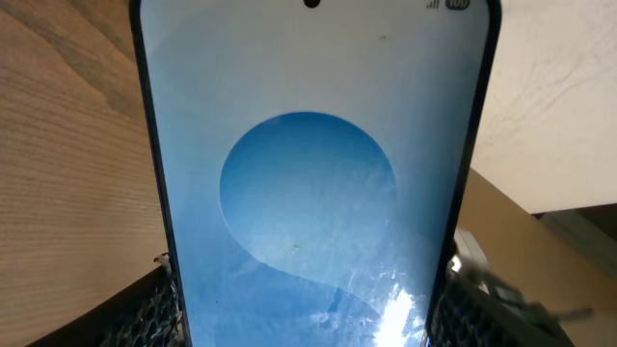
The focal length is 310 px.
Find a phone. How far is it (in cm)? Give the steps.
Position in the image: (313, 95)
Edge pixels: (156, 173), (466, 173)
Apparent size = 466 - 156 = 310 px
True size ≈ 7.6 cm
Distance from the camera = focal length × true size / apparent size = 310 × 7.6 / 310 = 7.6 cm
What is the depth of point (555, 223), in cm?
82.4
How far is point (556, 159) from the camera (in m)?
0.582
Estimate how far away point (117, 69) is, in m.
0.132
